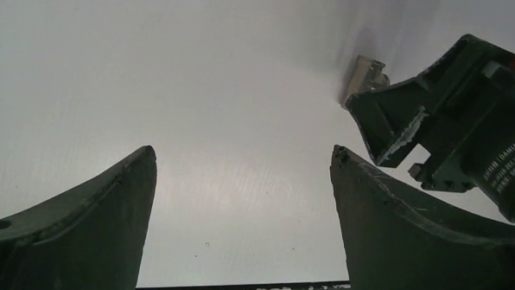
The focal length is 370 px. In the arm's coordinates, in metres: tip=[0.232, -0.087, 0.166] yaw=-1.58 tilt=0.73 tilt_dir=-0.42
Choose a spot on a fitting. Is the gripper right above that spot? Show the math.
Fitting: pixel (371, 74)
Where the gripper would land: (176, 90)
Error right in the picture ≈ 0.174 m
Error up in the picture ≈ 0.008 m
Picture right, in the arm's axes = (cos(yaw), sin(yaw)) = (cos(-1.58), sin(-1.58)) = (-0.009, -1.000)
Picture up, in the arm's axes = (-sin(yaw), cos(yaw)) = (1.000, -0.009)
Move = error right × picture right + error up × picture up = 0.174 × (-0.009, -1.000) + 0.008 × (1.000, -0.009) = (0.006, -0.174) m
Goal = tip + move = (0.232, -0.087) + (0.006, -0.174) = (0.238, -0.261) m
Distance to move = √(0.006² + (-0.174)²) = 0.174 m
Lined up (within 0.02 m)? 0.174 ≥ 0.02, so no
